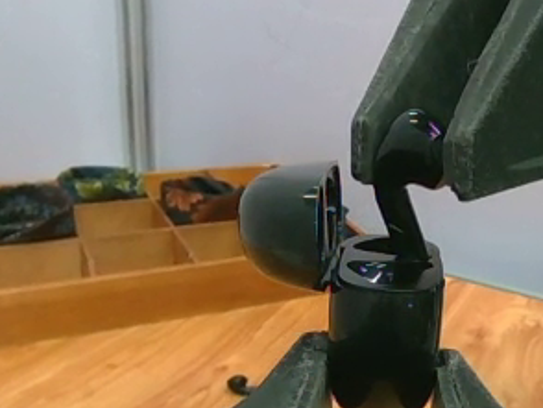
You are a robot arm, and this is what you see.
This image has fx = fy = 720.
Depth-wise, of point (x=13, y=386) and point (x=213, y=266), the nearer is point (x=13, y=386).
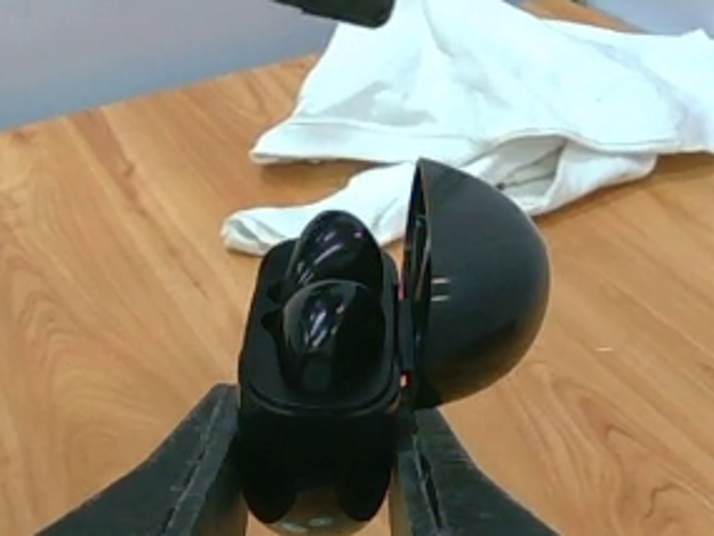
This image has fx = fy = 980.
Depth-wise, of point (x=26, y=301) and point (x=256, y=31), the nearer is point (x=26, y=301).
